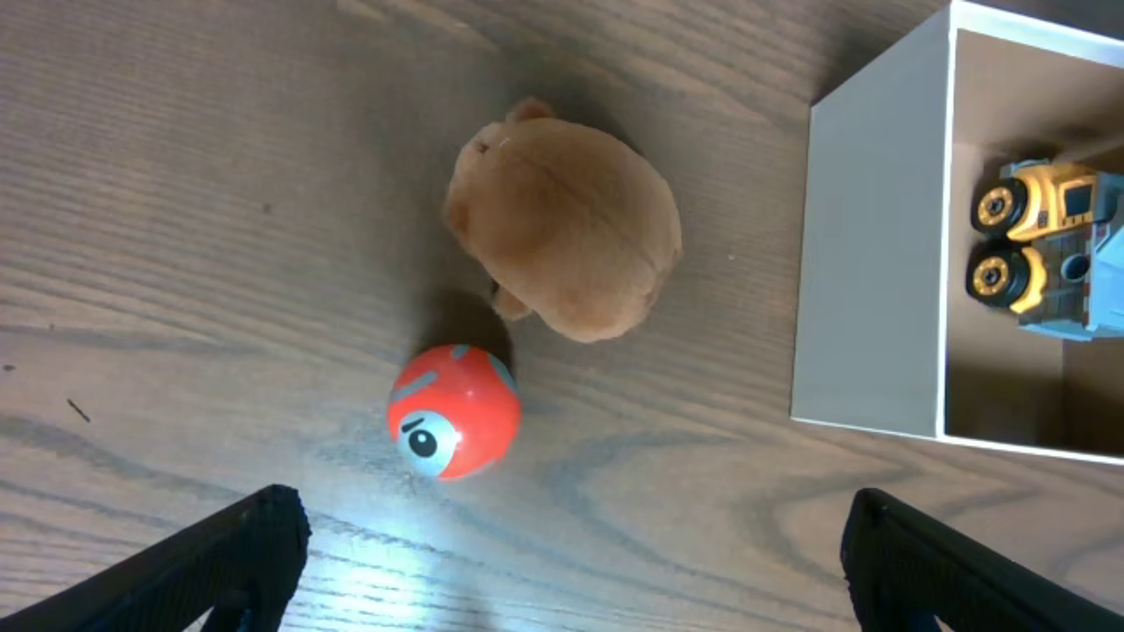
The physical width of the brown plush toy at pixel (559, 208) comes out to 10.2 cm.
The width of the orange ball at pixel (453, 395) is 5.4 cm.
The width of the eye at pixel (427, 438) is 2.4 cm.
